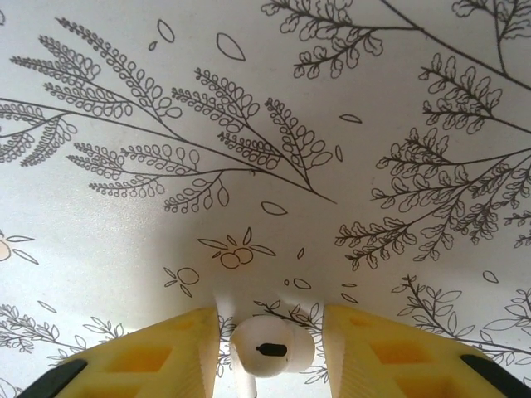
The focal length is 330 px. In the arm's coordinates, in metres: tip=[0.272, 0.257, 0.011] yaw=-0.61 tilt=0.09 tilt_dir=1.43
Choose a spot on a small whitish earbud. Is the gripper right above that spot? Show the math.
Small whitish earbud: at (268, 346)
Going straight down, the gripper lands at: (272, 322)
Gap right in the image ≈ -0.001 m
Gap up in the image ≈ -0.001 m
Image right, in the arm's axes = (cos(yaw), sin(yaw)) = (cos(-0.61), sin(-0.61)) = (0.820, -0.573)
Image up, in the arm's axes = (-sin(yaw), cos(yaw)) = (0.573, 0.820)
Move = gap right × image right + gap up × image up = -0.001 × (0.820, -0.573) + (-0.001) × (0.573, 0.820) = (-0.001, 0.000) m
New position = tip + move = (0.272, 0.257) + (-0.001, 0.000) = (0.271, 0.257) m
Length of the move = √((-0.001)² + 0.000²) = 0.001 m
Lined up (within 0.02 m)? 0.001 < 0.02, so yes
